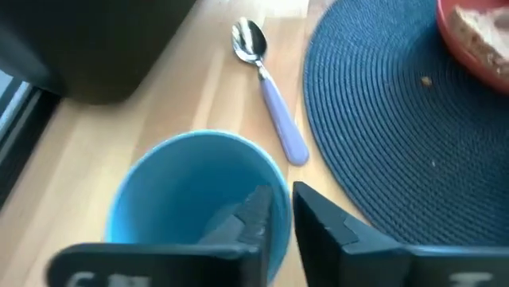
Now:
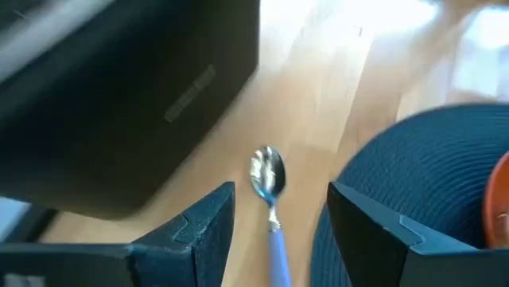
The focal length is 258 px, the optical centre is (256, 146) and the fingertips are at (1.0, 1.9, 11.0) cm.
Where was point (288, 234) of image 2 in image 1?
[279, 80]
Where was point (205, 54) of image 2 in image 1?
out of view
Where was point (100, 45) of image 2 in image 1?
out of view
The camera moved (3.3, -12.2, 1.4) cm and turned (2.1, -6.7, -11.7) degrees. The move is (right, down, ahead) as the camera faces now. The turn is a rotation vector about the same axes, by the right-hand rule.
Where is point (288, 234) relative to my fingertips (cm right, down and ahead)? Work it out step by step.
Same point in image 1: (279, 80)
Lens distortion: small
Without the rotation = (279, 80) rotated by (-2.1, 6.7, 11.7) degrees = (322, 98)
Shift in y = 98 - 234 = -136 px
Pixels from centre = 98 - 146 = -48 px
Depth = (focal length · move down - pixels from centre · move ahead) / shift = (258 · (-12.2) - (-48) · 1.4) / (-136) = (-3147.6 - (-67.2)) / (-136) = -3080.4 / (-136) = 22.7 cm
Right of the camera = (x - centre x) · depth / focal length = (288 - 256) · 22.7 / 258 = 2.8 cm
Down from the camera = (y - centre y) · depth / focal length = (234 - 146) · 22.7 / 258 = 7.7 cm
Offset = (right, down, depth) - fingertips = (2.8, 7.7, 22.7) - (1.0, 1.9, 11.0) = (1.8, 5.8, 11.7) cm
Between the fingers? no
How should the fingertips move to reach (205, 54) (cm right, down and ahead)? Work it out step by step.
Same point in image 1: out of view, so can't triangulate
Estimated depth ≈ 18.9 cm
Right of the camera = (x - centre x) · depth / focal length = (205 - 256) · 18.9 / 258 = -3.7 cm
Down from the camera = (y - centre y) · depth / focal length = (54 - 146) · 18.9 / 258 = -6.7 cm
Offset = (right, down, depth) - fingertips = (-3.7, -6.7, 18.9) - (1.0, 1.9, 11.0) = (-4.7, -8.6, 7.9) cm
Between the fingers? no
